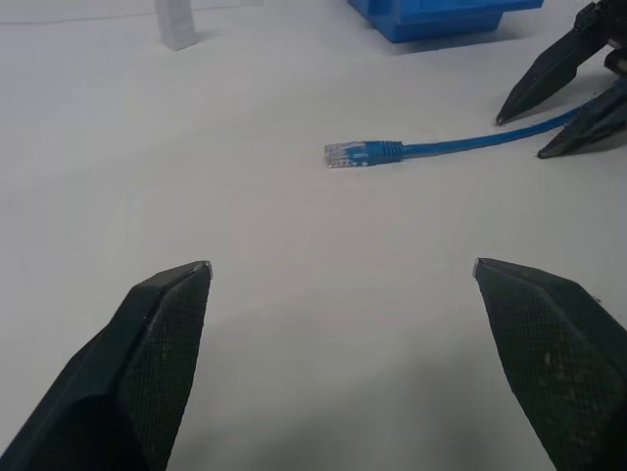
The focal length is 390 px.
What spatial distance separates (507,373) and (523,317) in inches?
0.61

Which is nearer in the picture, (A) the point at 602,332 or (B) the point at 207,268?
(A) the point at 602,332

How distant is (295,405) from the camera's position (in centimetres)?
11.3

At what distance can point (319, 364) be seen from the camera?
0.406 feet

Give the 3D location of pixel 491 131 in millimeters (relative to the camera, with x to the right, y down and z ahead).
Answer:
(108, -64, 233)

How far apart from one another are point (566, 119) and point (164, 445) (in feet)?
0.920

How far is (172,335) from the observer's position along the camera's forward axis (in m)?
0.075

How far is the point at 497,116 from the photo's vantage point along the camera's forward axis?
9.53 inches

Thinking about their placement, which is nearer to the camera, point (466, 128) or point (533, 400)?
point (533, 400)

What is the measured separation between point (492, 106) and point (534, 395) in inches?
8.75

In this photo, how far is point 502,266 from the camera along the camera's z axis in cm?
9.2

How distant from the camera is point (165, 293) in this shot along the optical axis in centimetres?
7.4

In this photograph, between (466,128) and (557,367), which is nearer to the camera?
(557,367)

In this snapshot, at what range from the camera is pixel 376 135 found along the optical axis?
22.4 cm

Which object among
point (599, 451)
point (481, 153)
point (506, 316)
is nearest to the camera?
point (599, 451)

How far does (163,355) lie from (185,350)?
0.013 meters

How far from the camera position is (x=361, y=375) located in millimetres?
122

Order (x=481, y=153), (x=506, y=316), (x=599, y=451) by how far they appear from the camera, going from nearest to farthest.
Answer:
(x=599, y=451) < (x=506, y=316) < (x=481, y=153)

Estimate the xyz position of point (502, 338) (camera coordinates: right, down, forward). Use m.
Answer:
(0.044, 0.023, 0.089)

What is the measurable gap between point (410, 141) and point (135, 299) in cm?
18.7

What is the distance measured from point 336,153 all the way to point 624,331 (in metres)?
0.162

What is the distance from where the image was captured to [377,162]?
0.685 feet

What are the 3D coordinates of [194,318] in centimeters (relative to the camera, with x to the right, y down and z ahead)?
(-2.7, 1.9, 8.9)
